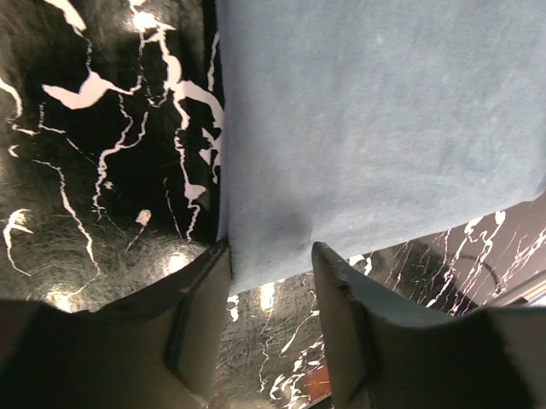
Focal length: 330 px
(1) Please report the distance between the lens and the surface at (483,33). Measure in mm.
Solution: 138
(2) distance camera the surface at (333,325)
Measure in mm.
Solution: 97
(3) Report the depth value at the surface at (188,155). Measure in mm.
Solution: 120
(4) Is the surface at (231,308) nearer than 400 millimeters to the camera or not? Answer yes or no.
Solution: yes
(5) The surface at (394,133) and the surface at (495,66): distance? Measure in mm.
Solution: 57
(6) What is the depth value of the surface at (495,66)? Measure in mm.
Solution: 149
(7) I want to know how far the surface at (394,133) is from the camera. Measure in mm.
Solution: 147
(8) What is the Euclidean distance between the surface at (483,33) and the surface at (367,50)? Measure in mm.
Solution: 59
